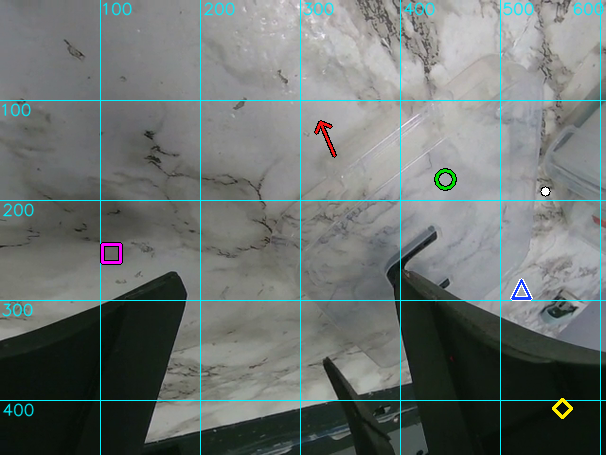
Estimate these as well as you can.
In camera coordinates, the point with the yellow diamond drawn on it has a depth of 5.5 cm.
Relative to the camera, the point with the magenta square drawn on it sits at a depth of 15.6 cm.
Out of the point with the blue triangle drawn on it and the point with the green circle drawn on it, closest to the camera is the point with the green circle drawn on it.
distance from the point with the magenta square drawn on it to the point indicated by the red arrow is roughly 10.6 cm
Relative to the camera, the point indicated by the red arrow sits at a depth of 16.6 cm.
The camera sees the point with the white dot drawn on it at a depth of 32.1 cm.
